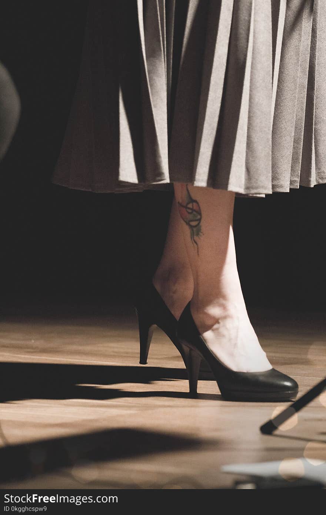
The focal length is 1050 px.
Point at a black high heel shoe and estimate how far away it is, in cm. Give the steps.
Location: (227, 376)
Edges: (176, 335), (289, 399)
Apparent span = √((289 − 176)² + (399 − 335)²) = 130 px
Actual span ≈ 22.0 cm
Depth = focal length × actual span / apparent span = 1050 × 22.0 / 130 = 177.7 cm
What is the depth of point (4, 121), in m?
1.34
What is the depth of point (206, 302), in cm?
186.0
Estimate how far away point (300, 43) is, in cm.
195.6
